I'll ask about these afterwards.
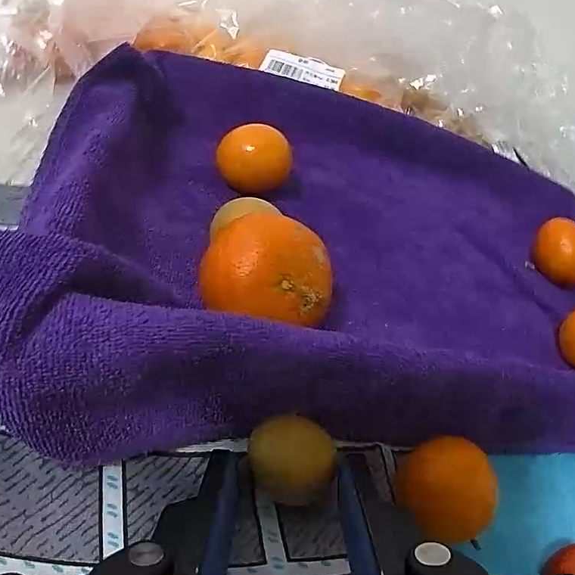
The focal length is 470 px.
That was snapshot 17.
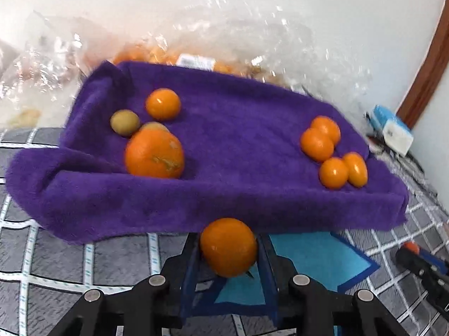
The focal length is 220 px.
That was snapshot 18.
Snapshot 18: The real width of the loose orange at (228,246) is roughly 2.8 cm.
